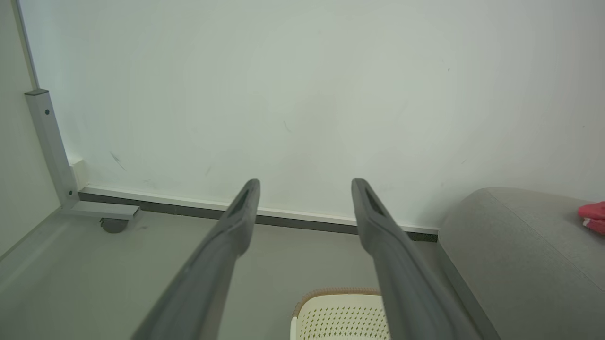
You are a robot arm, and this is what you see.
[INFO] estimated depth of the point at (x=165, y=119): 58.7 cm.
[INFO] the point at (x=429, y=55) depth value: 56.4 cm.
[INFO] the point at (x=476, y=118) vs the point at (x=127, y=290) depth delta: 15.3 cm.
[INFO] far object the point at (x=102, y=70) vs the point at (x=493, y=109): The point at (x=493, y=109).
